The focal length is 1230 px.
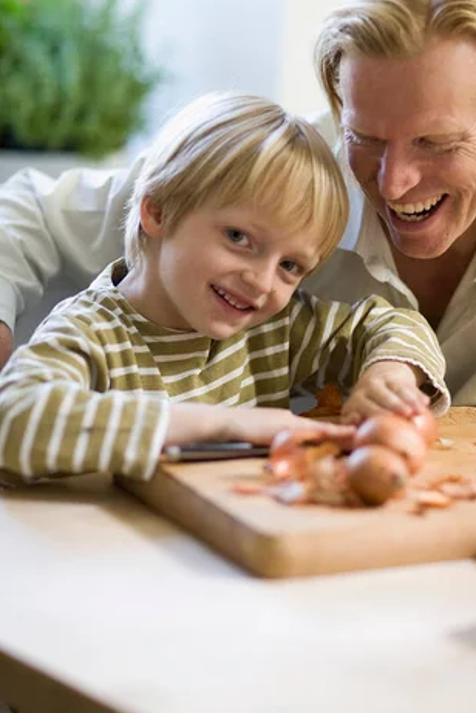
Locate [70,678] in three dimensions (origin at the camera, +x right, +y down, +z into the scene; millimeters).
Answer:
(-108, 208, 807)

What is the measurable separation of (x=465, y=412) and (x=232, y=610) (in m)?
0.63

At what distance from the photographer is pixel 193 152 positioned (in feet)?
4.44

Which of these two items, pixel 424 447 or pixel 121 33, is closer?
pixel 424 447

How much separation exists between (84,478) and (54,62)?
1.74 m

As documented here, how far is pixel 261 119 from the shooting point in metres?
1.38

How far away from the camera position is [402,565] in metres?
1.03

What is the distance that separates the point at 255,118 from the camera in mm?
1377

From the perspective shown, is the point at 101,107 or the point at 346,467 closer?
the point at 346,467

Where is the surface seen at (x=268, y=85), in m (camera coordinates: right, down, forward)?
(0.06, -0.56, 2.56)

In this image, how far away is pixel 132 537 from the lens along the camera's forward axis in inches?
41.6

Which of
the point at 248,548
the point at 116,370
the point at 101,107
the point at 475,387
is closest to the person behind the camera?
the point at 248,548

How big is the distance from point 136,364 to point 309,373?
11.6 inches

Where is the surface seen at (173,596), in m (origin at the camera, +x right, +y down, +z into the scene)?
(-0.05, 0.18, 0.94)

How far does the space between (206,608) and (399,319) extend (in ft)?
2.27

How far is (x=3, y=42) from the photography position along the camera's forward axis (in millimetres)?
2757

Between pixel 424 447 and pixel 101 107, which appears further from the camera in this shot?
pixel 101 107

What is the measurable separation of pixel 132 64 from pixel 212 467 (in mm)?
1811

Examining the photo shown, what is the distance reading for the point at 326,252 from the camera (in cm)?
142

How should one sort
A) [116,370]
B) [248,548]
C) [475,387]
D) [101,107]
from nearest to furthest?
[248,548] < [116,370] < [475,387] < [101,107]

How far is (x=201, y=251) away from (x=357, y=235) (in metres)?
0.41

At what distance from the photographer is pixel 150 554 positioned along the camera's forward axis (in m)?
1.02

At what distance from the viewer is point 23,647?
847mm
